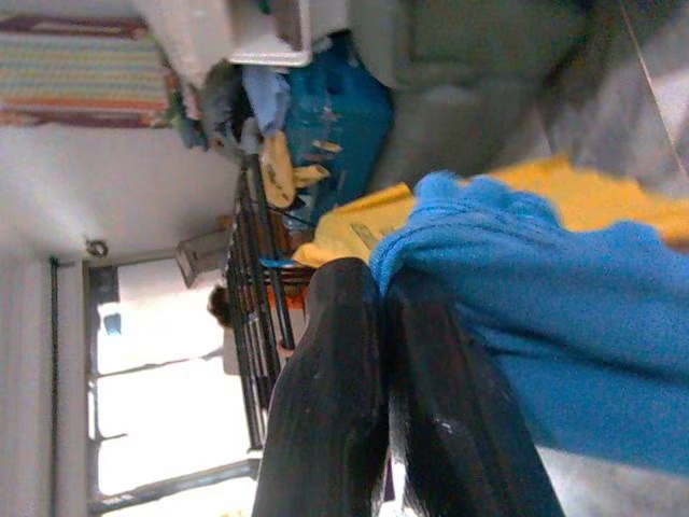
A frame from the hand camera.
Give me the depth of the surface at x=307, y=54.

37.6 inches

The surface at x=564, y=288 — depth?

3.6 inches

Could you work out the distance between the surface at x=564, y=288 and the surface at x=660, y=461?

1.5 inches

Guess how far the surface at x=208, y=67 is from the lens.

38.8 inches

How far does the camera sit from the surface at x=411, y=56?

34.2 inches

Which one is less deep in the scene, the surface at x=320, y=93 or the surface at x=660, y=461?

the surface at x=660, y=461

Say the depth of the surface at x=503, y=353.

3.6 inches

